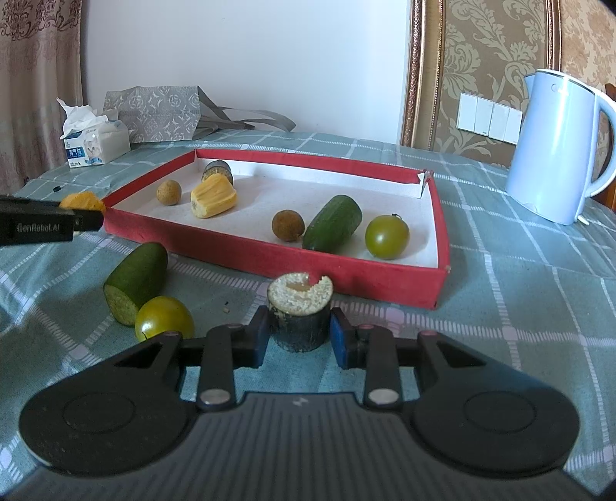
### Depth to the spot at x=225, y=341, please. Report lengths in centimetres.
roughly 8.3 cm

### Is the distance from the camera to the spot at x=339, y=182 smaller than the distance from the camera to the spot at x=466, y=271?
no

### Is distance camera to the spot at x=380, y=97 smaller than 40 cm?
no

